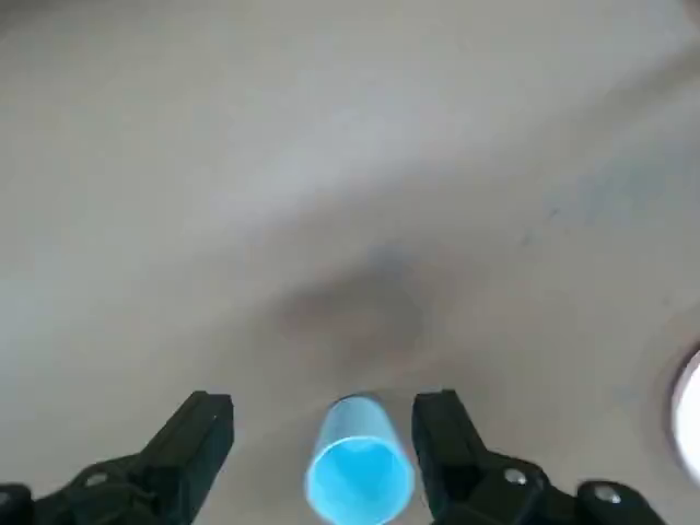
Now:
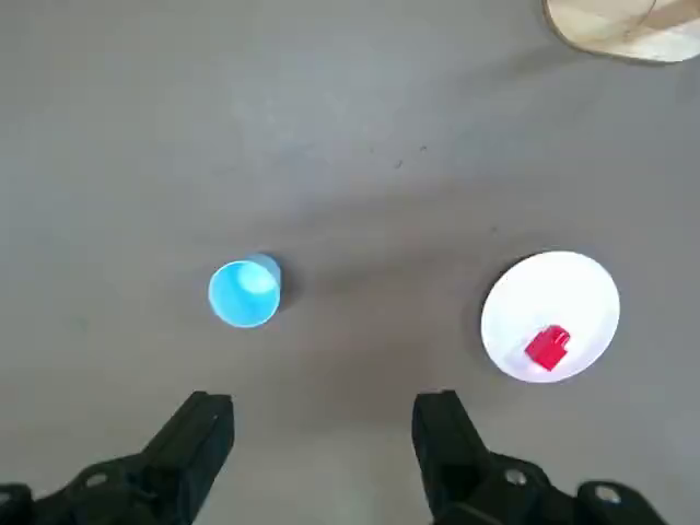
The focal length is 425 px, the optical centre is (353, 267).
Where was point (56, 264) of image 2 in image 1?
[78, 460]
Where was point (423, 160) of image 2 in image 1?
[558, 228]
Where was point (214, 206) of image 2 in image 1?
[283, 343]
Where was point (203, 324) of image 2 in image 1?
[290, 501]
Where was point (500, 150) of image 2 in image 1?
[660, 194]
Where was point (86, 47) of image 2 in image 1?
[82, 169]
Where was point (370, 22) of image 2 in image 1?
[458, 60]
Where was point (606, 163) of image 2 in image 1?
out of view
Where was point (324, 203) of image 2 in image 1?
[432, 312]
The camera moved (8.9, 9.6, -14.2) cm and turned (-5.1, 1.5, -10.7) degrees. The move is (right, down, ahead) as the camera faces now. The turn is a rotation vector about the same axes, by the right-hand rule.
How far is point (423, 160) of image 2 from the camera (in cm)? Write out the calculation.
In image 1: (558, 228)
Lens distortion: small
With the camera's turn undone = (558, 228) rotated by (5.1, -1.5, 10.7) degrees = (553, 228)
Parallax in x = 553 - 423 = 130 px
Pixels from centre = 553 - 353 = 200 px
Depth = (focal length * move right - pixels from centre * move ahead) / parallax = (425 * 8.9 - 200 * (-14.2)) / 130 = (3782.5 - (-2840)) / 130 = 6622.5 / 130 = 50.9 cm
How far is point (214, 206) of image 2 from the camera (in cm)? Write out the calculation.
In image 1: (283, 343)
Lens distortion: small
With the camera's turn undone = (283, 343) rotated by (5.1, -1.5, 10.7) degrees = (263, 290)
Parallax in y = 290 - 206 = 84 px
Pixels from centre = 290 - 267 = 23 px
Depth = (focal length * move down - pixels from centre * move ahead) / parallax = (425 * 9.6 - 23 * (-14.2)) / 84 = (4080 - (-326.6)) / 84 = 4406.6 / 84 = 52.5 cm
